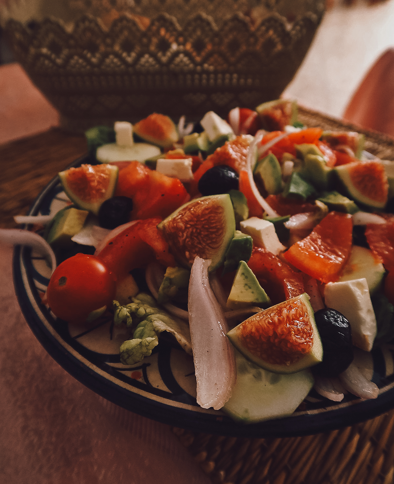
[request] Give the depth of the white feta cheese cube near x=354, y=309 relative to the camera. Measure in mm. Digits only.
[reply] 157
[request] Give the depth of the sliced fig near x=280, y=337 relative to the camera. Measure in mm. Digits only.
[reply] 141
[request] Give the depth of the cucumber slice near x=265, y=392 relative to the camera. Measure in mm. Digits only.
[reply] 140
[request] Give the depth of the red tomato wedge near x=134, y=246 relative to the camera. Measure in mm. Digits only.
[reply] 184
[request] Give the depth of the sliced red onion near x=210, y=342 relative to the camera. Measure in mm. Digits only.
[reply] 151
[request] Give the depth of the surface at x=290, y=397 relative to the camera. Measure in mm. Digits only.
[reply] 138
